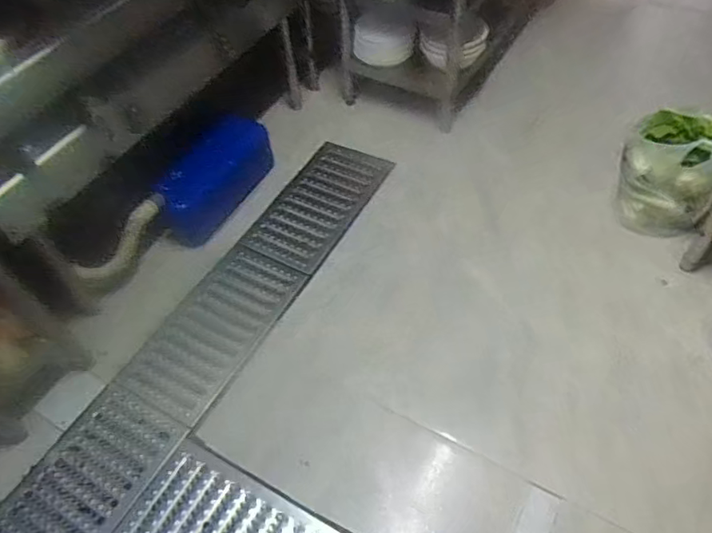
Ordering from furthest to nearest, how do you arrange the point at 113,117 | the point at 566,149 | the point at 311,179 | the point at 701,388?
1. the point at 311,179
2. the point at 566,149
3. the point at 113,117
4. the point at 701,388

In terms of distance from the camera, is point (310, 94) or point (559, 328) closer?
point (559, 328)

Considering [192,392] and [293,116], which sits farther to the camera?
[293,116]

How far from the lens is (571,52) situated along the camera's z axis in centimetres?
217.8

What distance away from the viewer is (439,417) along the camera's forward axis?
138.7 cm

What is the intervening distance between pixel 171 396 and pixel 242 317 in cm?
29.8

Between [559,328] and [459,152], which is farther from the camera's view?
[459,152]

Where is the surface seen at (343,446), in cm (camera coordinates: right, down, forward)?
(-3.2, 44.4, 135.8)

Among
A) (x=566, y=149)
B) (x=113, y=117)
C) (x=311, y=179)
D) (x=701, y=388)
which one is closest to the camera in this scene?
(x=701, y=388)

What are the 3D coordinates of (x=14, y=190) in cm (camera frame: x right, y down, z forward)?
(-79.4, -17.8, 128.3)

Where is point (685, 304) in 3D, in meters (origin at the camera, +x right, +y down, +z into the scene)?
(0.902, 0.104, 1.510)

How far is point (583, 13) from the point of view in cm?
227.6

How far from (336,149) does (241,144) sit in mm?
344

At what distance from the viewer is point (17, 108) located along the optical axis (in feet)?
4.112

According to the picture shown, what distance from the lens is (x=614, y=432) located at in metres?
1.333

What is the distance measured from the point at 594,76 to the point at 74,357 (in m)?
2.006

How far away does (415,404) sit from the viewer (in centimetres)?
141.1

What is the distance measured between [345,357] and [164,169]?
31.11 inches

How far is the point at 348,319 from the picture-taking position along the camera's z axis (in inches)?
61.54

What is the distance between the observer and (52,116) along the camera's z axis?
1354mm

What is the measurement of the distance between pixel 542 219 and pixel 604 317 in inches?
13.55

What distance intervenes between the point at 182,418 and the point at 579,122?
1.539m

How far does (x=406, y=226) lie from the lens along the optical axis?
177.4 centimetres
